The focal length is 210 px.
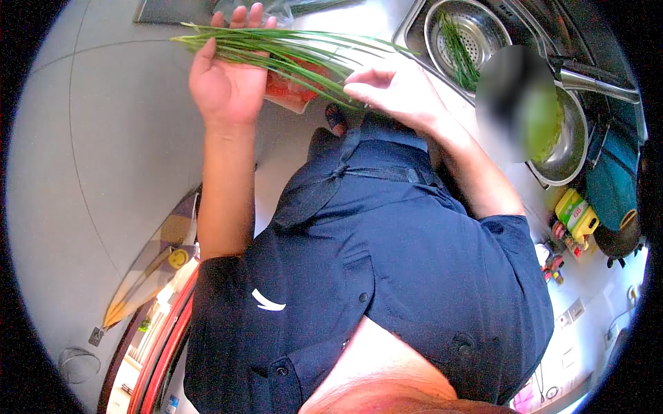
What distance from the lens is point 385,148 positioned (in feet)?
1.00

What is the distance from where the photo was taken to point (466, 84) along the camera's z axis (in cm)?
52.7

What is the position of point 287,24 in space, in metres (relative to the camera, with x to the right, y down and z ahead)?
(-0.072, -0.293, 0.273)

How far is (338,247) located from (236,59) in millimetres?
260

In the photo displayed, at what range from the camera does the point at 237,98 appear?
0.21 meters

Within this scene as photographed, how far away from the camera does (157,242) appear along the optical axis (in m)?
0.48

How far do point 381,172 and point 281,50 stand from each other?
205 millimetres

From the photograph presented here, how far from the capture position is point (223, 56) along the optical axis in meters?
0.20

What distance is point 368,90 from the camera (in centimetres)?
23.3

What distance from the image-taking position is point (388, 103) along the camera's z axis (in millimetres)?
228

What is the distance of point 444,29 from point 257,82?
64.9 centimetres

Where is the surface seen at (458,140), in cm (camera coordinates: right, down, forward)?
(16.3, -6.8, 22.7)

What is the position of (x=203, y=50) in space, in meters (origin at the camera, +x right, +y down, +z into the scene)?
(-0.150, -0.172, 0.176)

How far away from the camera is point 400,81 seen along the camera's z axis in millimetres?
223

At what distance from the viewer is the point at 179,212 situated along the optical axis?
570 millimetres
